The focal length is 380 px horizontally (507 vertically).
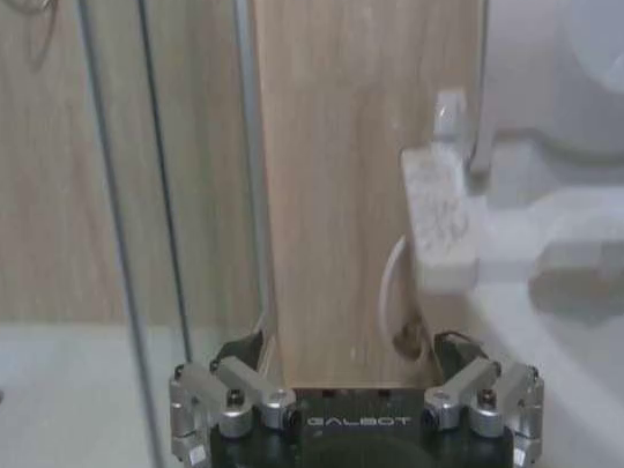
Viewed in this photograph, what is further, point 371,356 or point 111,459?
point 371,356

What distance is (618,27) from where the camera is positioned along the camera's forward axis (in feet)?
1.61

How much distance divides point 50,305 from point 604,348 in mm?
1233

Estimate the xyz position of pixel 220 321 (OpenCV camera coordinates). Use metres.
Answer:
(-0.207, 0.147, 0.863)

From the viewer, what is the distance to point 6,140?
0.99 meters

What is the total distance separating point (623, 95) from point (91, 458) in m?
0.96

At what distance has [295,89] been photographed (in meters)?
0.83

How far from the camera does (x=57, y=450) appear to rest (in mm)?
727

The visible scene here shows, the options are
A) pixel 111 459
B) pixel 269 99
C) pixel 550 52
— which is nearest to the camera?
pixel 550 52

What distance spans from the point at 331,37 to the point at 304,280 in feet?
1.35

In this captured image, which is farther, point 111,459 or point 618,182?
point 111,459

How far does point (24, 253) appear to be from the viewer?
1.02 meters

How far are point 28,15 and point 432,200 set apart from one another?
1005mm

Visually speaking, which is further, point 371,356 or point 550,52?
point 371,356

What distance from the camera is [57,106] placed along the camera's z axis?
0.95 meters

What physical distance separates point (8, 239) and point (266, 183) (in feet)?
2.32

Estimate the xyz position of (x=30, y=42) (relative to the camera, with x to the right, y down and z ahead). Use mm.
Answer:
(-666, -342, 924)

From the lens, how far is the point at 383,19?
773 mm

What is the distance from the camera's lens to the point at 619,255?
0.47 meters

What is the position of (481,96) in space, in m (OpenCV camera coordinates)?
(0.220, -0.135, 0.472)

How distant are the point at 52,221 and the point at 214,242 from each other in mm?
503

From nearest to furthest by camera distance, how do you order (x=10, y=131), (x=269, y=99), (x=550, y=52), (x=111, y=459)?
1. (x=550, y=52)
2. (x=111, y=459)
3. (x=269, y=99)
4. (x=10, y=131)

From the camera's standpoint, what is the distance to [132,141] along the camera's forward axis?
1.647 feet
